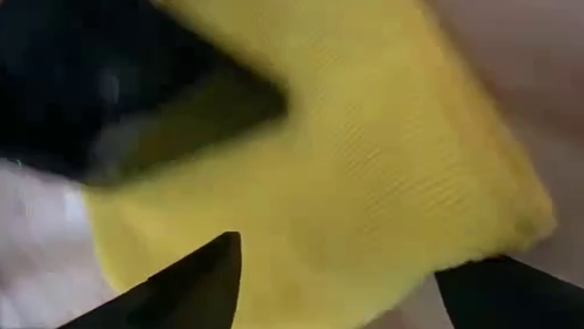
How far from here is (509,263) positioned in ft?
0.26

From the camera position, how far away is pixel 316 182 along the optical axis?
0.447ft

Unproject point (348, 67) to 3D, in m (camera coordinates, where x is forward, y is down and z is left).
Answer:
(0.127, -0.032, -0.019)

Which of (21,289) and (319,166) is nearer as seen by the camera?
(319,166)

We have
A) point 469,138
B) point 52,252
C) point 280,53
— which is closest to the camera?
point 469,138

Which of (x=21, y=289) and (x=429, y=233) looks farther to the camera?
(x=21, y=289)

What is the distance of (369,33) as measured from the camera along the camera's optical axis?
0.12 m

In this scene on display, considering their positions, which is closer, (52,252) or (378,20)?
(378,20)

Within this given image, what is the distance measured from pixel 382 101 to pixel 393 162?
0.02m

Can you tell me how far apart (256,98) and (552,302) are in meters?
0.11

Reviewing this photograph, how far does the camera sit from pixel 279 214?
146mm

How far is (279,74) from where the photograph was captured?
0.14 metres

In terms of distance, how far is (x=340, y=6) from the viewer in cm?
12.8

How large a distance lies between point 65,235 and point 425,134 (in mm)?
271

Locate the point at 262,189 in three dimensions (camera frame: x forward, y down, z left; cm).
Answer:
(15.1, 1.0, 1.1)

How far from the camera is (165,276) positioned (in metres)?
0.07

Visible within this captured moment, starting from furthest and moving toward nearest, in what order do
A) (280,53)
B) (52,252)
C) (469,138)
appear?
(52,252) → (280,53) → (469,138)

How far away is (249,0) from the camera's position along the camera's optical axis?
14.7cm

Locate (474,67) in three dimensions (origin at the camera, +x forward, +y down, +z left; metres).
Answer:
(0.105, -0.027, -0.051)

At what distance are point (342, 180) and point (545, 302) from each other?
0.244ft

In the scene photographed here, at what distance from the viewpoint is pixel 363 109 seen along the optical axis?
12.4 cm

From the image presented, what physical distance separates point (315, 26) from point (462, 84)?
0.05 m

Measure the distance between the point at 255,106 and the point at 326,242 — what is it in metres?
0.06
